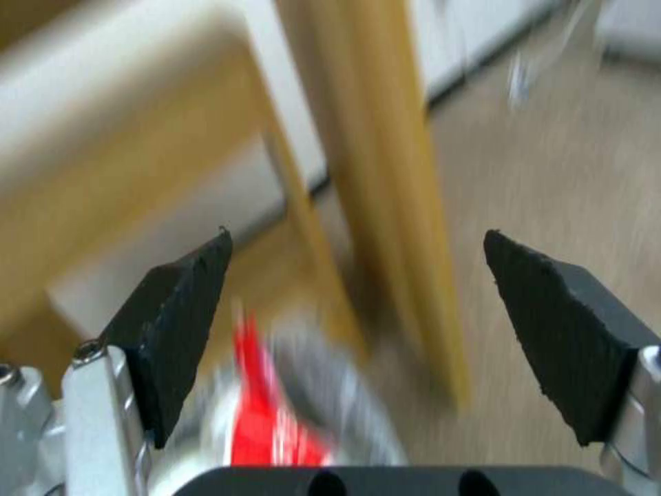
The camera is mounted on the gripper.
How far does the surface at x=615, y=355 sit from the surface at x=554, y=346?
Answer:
0.019 meters
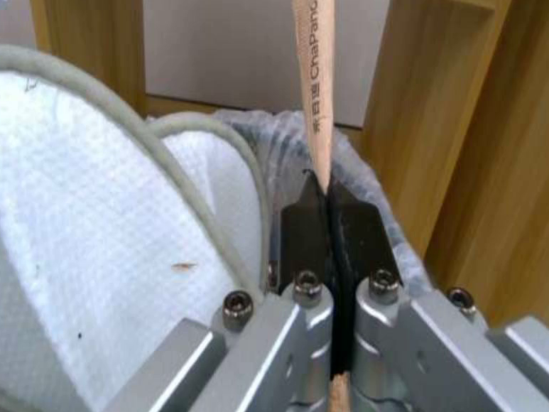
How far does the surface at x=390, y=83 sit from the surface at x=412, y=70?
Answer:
0.088 meters
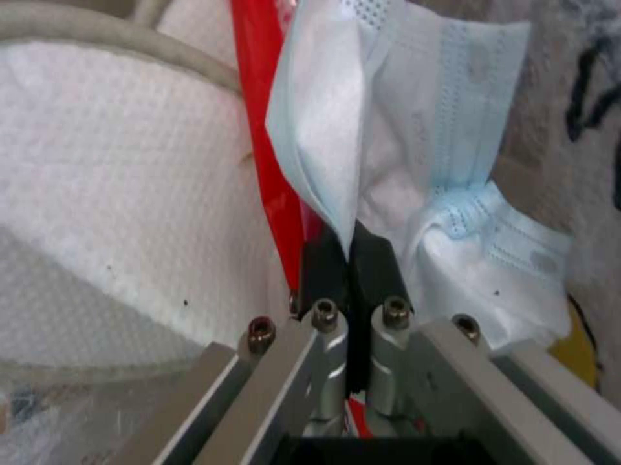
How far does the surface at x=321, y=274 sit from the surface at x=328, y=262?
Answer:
0.006 meters
